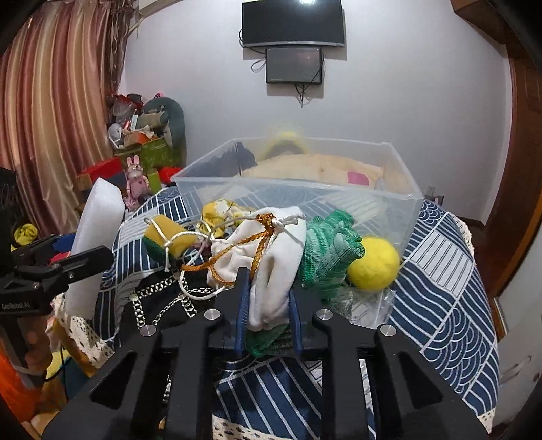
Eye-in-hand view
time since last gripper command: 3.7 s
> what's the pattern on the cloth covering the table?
It has white wavy and curved lines on a dark navy background.
> distance from camera to the yellow-green sponge @ (168, 233)? Answer in cm. Roughly is fine.
Around 17 centimetres.
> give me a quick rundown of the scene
A black gripper is reaching over a cloth-covered table piled with soft items, including a white pouch with an orange cord, some green fabric and a yellow ball. A clear plastic bin sits behind the pile. In the background there's a pale wall with dark screens, a curtain on the left and dark wood on the right.
> Is it more than 19 centimetres from the camera to the point @ (325, 257)? (yes/no)
No.
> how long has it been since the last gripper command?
It has been 3.7 s since the last gripper command.
> Give me the depth of the blue patterned cloth @ (440, 287). Answer in cm. Roughly is fine.
Around 14 centimetres.
> Is the camera more than 27 centimetres away from the yellow ball @ (373, 264)? (yes/no)
No.
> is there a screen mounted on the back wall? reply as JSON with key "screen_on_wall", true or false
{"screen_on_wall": true}
